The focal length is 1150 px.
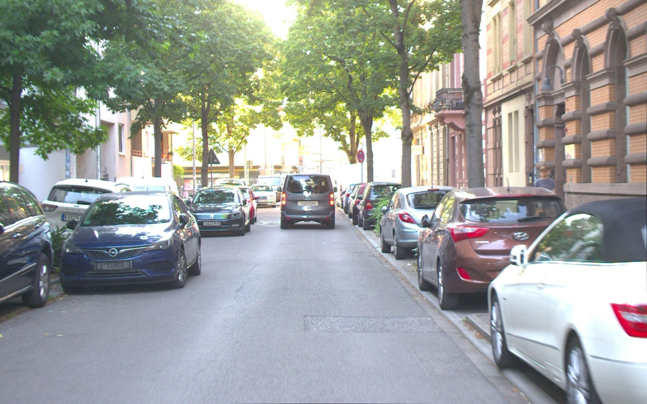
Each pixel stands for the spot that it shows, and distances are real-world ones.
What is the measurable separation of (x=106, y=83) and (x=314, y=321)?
6.04 m

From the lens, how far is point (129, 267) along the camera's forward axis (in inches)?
647

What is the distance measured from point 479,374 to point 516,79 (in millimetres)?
29583

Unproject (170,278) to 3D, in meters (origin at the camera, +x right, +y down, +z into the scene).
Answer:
(-2.18, 1.16, 16.69)

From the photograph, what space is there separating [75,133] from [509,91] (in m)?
21.7

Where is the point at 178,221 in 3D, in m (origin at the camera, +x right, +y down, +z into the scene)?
(-2.18, 0.35, 17.59)

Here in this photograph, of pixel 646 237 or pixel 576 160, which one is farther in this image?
pixel 576 160

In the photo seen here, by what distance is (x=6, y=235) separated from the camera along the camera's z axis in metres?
13.2

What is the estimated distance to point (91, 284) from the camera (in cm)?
1664

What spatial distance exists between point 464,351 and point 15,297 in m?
5.76

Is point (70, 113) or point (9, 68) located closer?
point (9, 68)

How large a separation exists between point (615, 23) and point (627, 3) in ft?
3.12

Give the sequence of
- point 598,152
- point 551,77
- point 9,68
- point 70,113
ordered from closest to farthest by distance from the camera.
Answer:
1. point 9,68
2. point 70,113
3. point 598,152
4. point 551,77

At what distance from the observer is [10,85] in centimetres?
1987

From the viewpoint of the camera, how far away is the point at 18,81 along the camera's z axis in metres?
19.9

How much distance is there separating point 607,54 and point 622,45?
1.10 meters

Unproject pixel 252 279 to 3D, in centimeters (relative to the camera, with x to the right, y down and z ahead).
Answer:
(-111, 131, 1856)

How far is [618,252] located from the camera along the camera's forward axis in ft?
21.8

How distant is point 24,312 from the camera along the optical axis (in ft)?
46.8

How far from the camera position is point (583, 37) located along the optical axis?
27210mm

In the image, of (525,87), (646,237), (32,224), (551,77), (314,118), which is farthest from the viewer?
(314,118)

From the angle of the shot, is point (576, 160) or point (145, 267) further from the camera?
point (576, 160)

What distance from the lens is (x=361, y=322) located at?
12751mm
